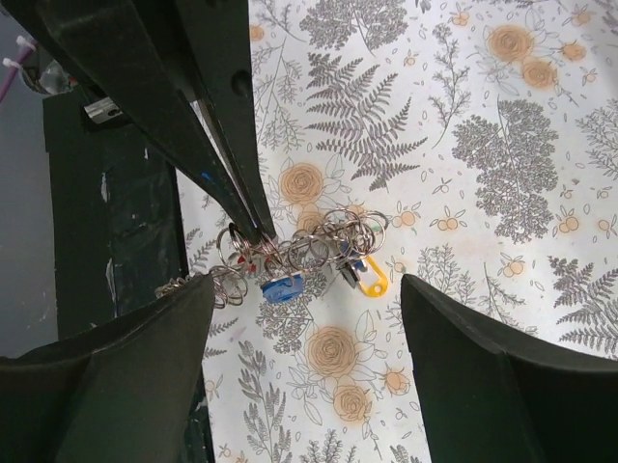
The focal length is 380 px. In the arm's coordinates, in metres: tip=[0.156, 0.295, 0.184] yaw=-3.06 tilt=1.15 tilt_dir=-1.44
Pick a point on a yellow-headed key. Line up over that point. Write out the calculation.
Yellow-headed key: pixel (372, 282)
Spot straight below the gripper: (330, 315)
Gap right in the image ~ 0.035 m
Gap up in the image ~ 0.027 m
Image right, in the arm's axes = (cos(yaw), sin(yaw)) = (cos(-3.06), sin(-3.06)) = (-0.997, -0.082)
Image up, in the arm's axes = (-sin(yaw), cos(yaw)) = (0.082, -0.997)
Move = gap right * image right + gap up * image up = 0.035 * (-0.997, -0.082) + 0.027 * (0.082, -0.997) = (-0.033, -0.030) m
Goal = tip + move = (0.156, 0.295) + (-0.033, -0.030) = (0.123, 0.265) m
Distance to move = sqrt((-0.033)**2 + (-0.030)**2) = 0.045 m
Lined up before the move (within 0.02 m)? 0.045 >= 0.02, so no
